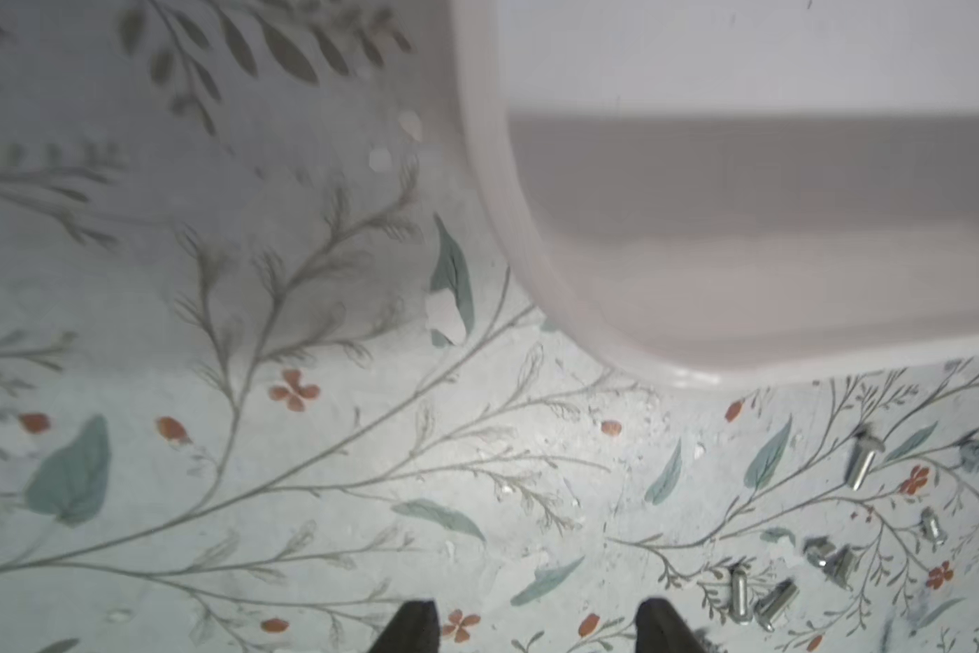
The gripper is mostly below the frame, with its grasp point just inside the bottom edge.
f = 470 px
The screw near [775, 602] is on the left or the right of the end effector?
Answer:
right
Distance the end effector must still advance to draw level with the screw near [775, 602]?
Answer:
roughly 7.9 centimeters
